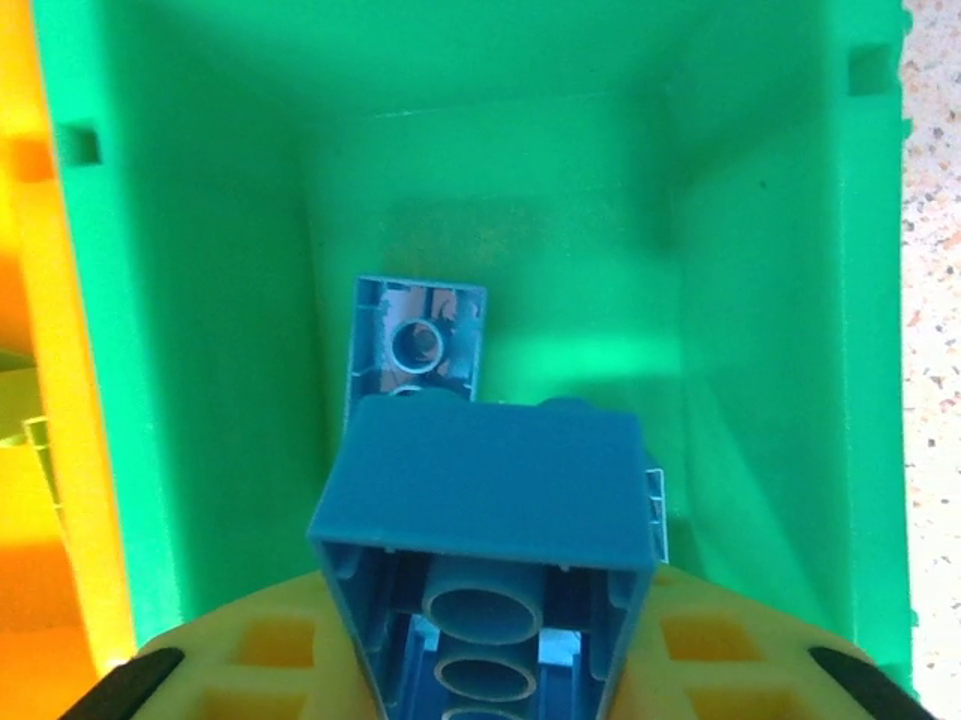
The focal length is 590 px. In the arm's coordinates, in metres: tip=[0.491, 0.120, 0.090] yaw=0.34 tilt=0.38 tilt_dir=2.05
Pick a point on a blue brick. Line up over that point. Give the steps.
Blue brick: pixel (488, 495)
Where the gripper would land: (491, 584)
Error right in the image ≈ 0.001 m
Error up in the image ≈ 0.024 m
Image right, in the arm's axes = (cos(yaw), sin(yaw)) = (cos(0.34), sin(0.34)) = (0.943, 0.333)
Image up, in the arm's axes = (-sin(yaw), cos(yaw)) = (-0.333, 0.943)
Move = error right × image right + error up × image up = 0.001 × (0.943, 0.333) + 0.024 × (-0.333, 0.943) = (-0.007, 0.023) m
New position = tip + move = (0.491, 0.120) + (-0.007, 0.023) = (0.484, 0.143) m
Length of the move = √((-0.007)² + 0.023²) = 0.024 m
Already lined up (within 0.02 m)? 0.024 ≥ 0.02, so no
